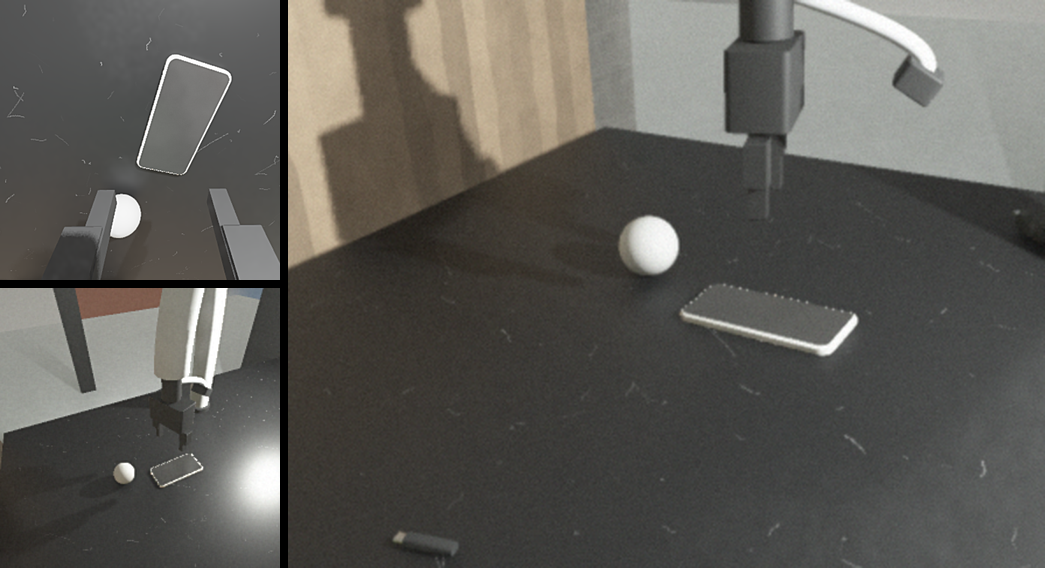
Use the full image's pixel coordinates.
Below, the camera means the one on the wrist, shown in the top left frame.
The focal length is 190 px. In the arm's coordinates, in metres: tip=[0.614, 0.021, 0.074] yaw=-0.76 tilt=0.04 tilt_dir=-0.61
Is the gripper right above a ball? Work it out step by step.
Ball: pixel (125, 216)
Going straight down, the gripper lands at: (157, 131)
Offset right in the image: about -0.044 m
Offset up in the image: about -0.103 m
Image right, in the arm's axes = (cos(yaw), sin(yaw)) = (cos(-0.76), sin(-0.76)) = (0.725, -0.689)
Image up, in the arm's axes = (-sin(yaw), cos(yaw)) = (0.689, 0.725)
Move = offset right * image right + offset up * image up = -0.044 * (0.725, -0.689) + (-0.103) * (0.689, 0.725) = (-0.103, -0.044) m
Target = tip + move = (0.614, 0.021) + (-0.103, -0.044) = (0.511, -0.023) m
Distance to move = sqrt((-0.103)^2 + (-0.044)^2) = 0.112 m
Lined up (within 0.02 m)? 0.112 >= 0.02, so no
